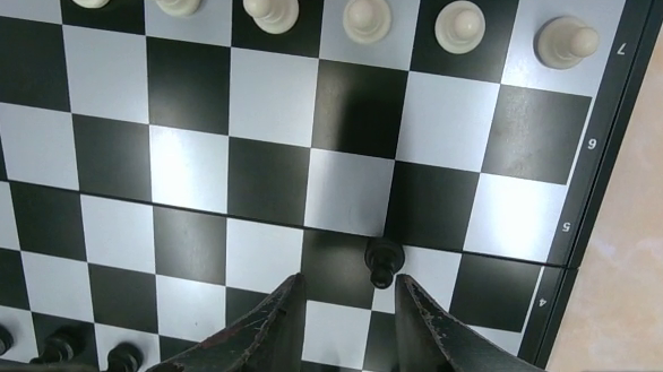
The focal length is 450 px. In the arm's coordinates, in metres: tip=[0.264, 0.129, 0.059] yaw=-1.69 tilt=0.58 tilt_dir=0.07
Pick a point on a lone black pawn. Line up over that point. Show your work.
Lone black pawn: at (385, 260)
Spot straight below the gripper: (360, 254)
Error right in the picture: about 0.010 m
Error up in the picture: about 0.001 m
Picture right, in the arm's axes = (cos(yaw), sin(yaw)) = (cos(-1.69), sin(-1.69)) = (-0.119, -0.993)
Picture up, in the arm's axes = (-sin(yaw), cos(yaw)) = (0.993, -0.119)
Move = error right * picture right + error up * picture up = 0.010 * (-0.119, -0.993) + 0.001 * (0.993, -0.119) = (0.000, -0.010) m
Goal = tip + move = (0.264, 0.129) + (0.000, -0.010) = (0.264, 0.119) m
Distance to move = sqrt(0.000^2 + (-0.010)^2) = 0.010 m
Lined up already (within 0.02 m)? 0.010 < 0.02, so yes
